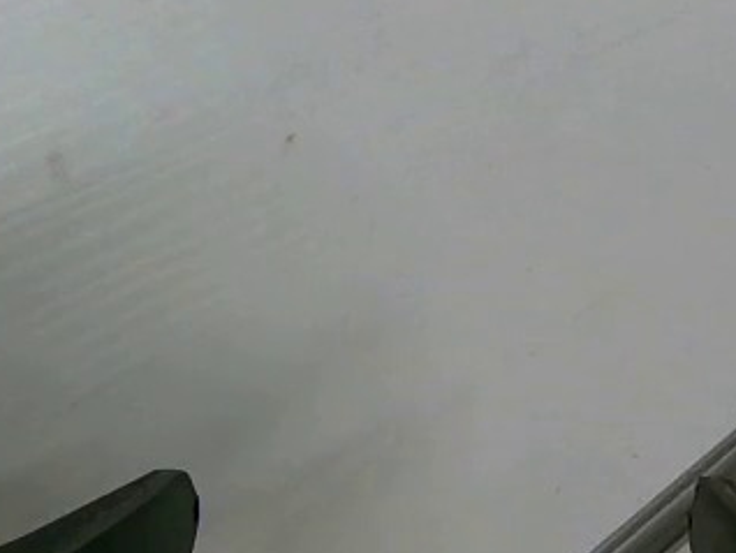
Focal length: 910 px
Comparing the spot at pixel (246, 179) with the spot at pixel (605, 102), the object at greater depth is the spot at pixel (605, 102).
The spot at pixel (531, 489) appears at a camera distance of 297 mm.
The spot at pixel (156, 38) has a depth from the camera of 202 mm.
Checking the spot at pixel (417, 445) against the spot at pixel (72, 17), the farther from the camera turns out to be the spot at pixel (417, 445).
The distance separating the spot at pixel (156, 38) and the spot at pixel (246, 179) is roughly 35 mm.
